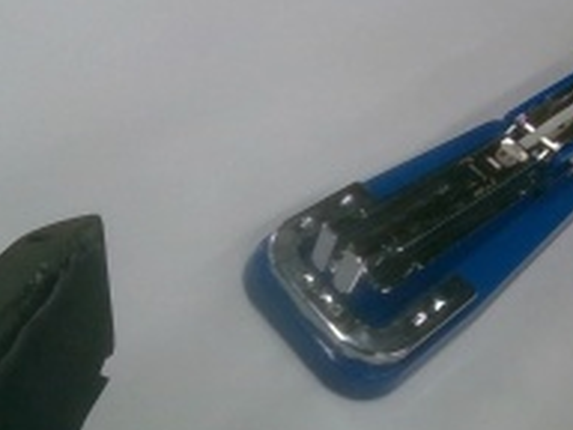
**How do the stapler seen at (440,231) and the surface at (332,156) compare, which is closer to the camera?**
stapler seen at (440,231)

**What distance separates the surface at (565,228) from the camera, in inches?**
9.4

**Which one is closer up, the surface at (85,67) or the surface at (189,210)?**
surface at (189,210)

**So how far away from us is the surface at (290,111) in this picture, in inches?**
9.9

